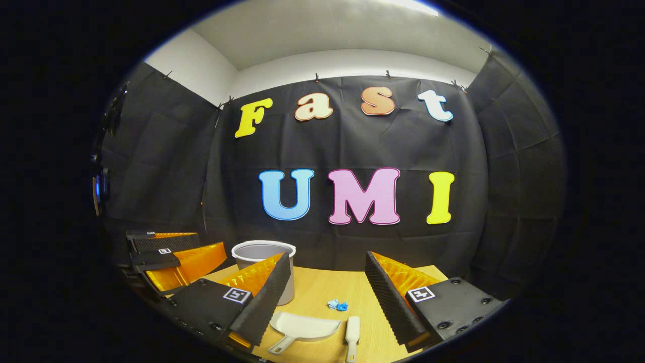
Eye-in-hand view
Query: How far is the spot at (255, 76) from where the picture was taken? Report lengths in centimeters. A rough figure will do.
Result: 107 centimeters, roughly.
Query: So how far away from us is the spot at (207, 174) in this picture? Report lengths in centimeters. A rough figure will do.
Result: Maybe 94 centimeters.
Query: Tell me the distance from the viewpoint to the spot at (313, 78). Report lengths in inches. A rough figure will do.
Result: Approximately 36 inches.
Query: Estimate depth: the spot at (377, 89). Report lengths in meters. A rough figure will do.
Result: Maybe 0.77 meters.
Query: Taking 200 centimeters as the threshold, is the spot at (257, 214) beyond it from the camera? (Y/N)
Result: N.
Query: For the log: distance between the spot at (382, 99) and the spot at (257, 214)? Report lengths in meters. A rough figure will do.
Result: That's roughly 1.05 meters.
